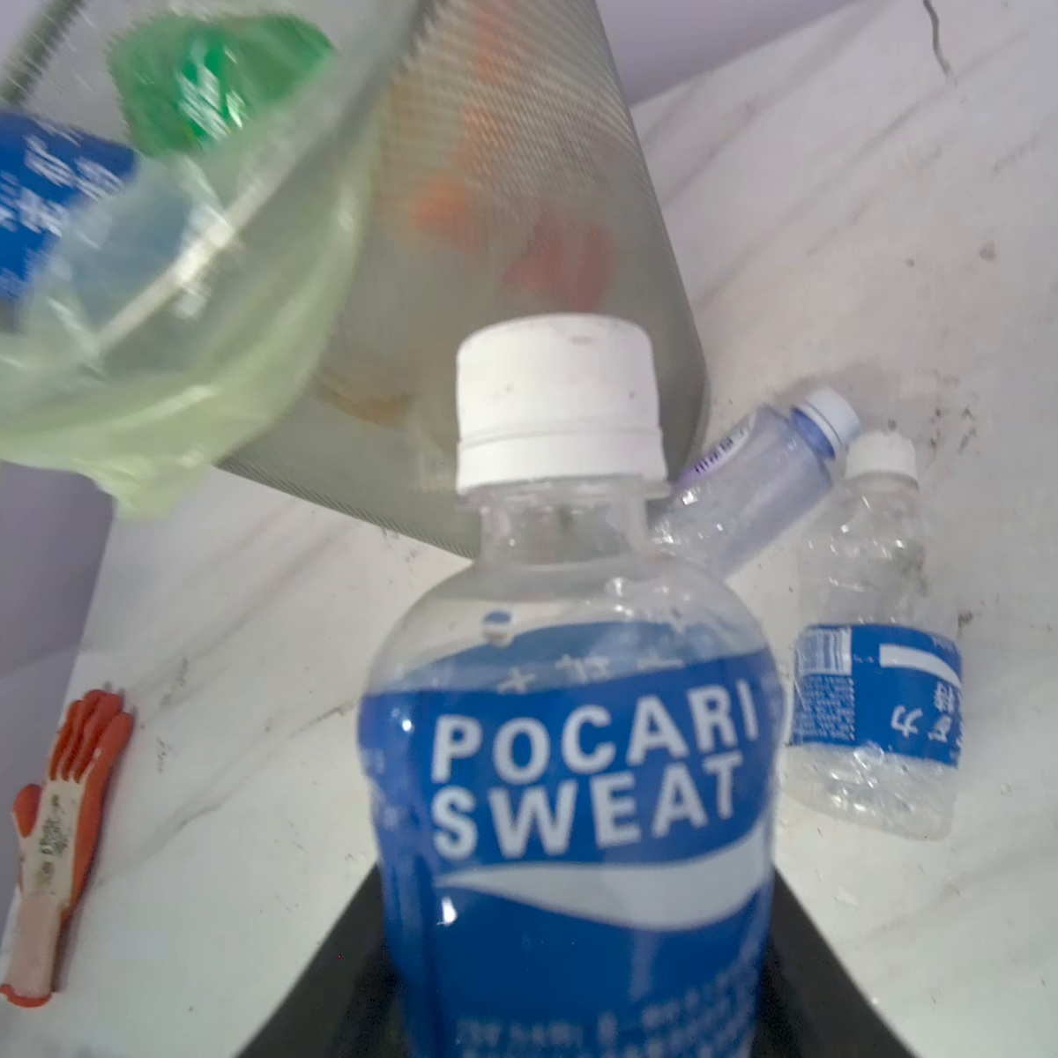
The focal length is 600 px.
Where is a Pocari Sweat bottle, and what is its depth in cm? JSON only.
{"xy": [574, 703], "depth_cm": 6.1}
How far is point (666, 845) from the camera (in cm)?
5.8
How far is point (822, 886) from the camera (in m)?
0.277
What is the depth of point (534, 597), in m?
0.071
